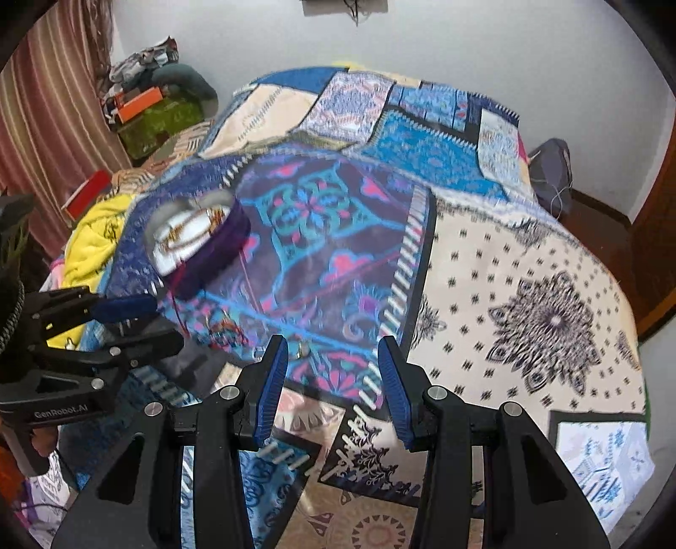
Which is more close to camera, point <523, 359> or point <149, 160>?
point <523, 359>
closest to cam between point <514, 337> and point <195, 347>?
point <514, 337>
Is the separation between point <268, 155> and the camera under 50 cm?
yes
